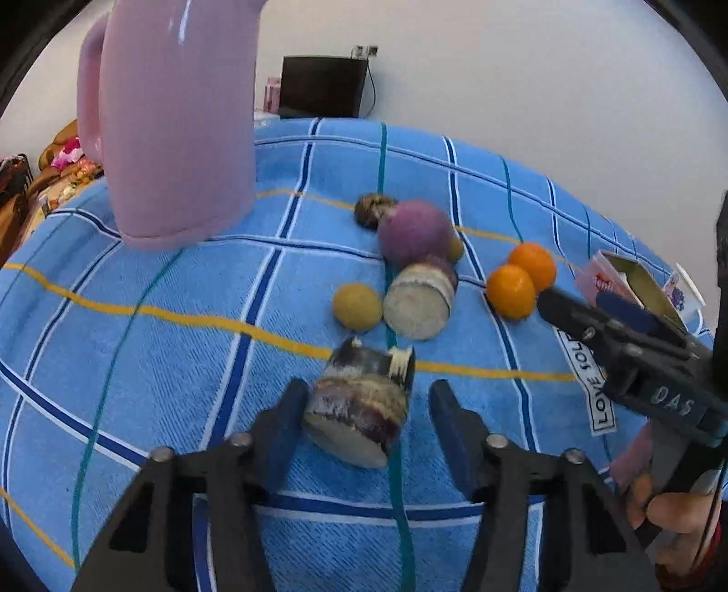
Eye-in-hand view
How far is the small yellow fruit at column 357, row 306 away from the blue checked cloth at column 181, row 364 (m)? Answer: Approximately 0.09 m.
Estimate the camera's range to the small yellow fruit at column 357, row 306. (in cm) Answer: Roughly 14 cm.
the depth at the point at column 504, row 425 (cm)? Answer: Maybe 13 cm.
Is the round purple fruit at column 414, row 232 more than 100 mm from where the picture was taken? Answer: yes
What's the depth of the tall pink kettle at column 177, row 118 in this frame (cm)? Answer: The camera is 11 cm from the tall pink kettle at column 177, row 118.
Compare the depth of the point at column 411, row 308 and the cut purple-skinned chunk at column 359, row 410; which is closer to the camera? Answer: The closer one is the cut purple-skinned chunk at column 359, row 410.
